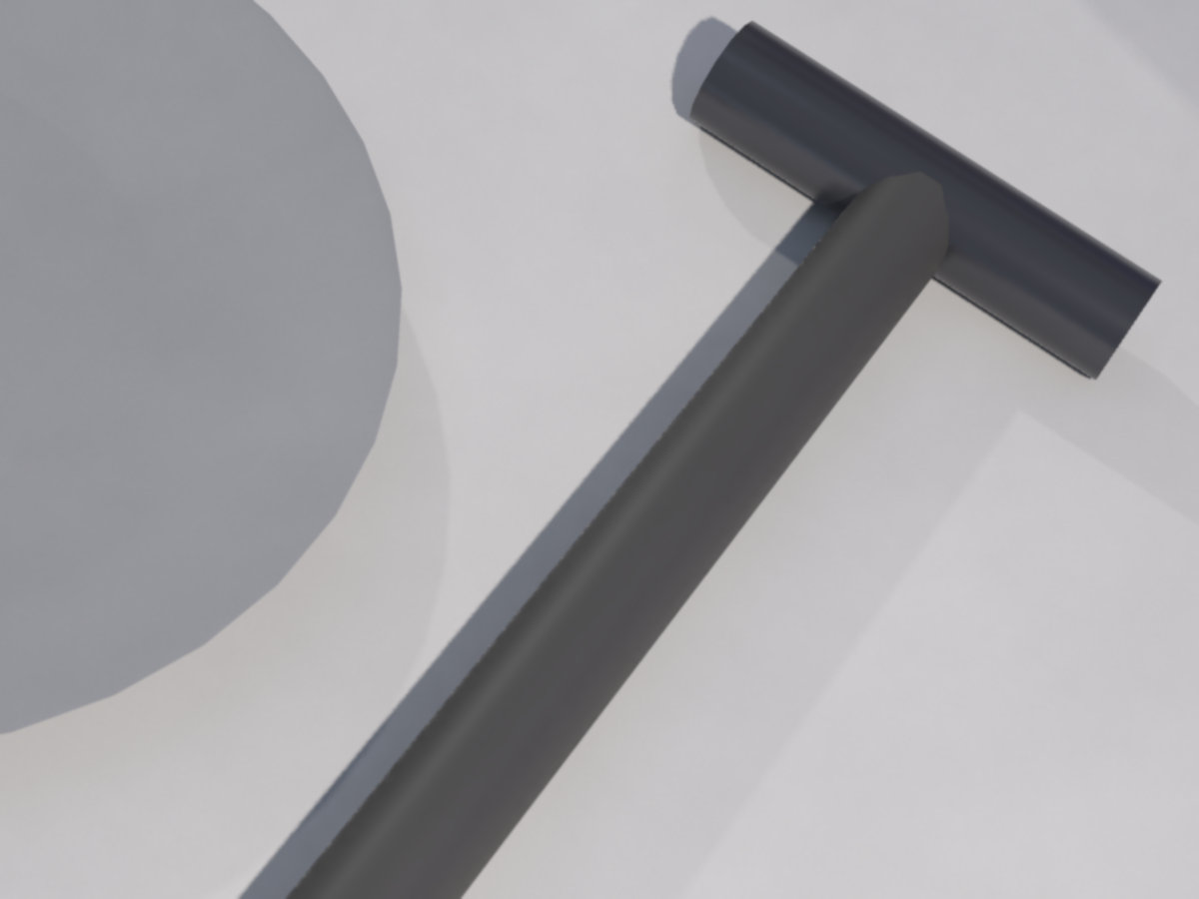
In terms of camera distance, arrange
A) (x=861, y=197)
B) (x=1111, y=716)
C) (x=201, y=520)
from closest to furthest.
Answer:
(x=201, y=520) < (x=1111, y=716) < (x=861, y=197)

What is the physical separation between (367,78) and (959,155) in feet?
0.443

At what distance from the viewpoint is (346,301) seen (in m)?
0.544

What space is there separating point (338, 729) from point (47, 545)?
0.216ft

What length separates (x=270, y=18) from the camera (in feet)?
1.896

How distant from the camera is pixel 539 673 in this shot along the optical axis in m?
0.496

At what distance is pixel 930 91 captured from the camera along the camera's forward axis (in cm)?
64.2

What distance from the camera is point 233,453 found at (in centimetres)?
52.3

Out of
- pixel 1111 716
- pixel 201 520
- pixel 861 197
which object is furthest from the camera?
pixel 861 197

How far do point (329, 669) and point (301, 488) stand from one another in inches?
1.40

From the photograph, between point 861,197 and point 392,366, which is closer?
point 392,366

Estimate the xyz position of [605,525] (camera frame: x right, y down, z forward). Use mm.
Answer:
(1, 15, 522)

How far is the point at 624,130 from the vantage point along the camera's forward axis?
61.2cm

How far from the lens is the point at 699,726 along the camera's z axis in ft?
1.730

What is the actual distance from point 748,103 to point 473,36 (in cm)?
6.8

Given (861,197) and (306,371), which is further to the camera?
(861,197)

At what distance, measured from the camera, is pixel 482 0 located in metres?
0.624

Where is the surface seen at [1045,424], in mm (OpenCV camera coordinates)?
(99, -6, 592)

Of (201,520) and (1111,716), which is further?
(1111,716)

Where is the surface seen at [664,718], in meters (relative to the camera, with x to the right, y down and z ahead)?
(0.013, 0.053, 0.527)

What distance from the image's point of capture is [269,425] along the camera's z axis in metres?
0.527

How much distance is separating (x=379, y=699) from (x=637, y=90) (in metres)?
0.177

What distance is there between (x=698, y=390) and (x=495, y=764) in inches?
4.24
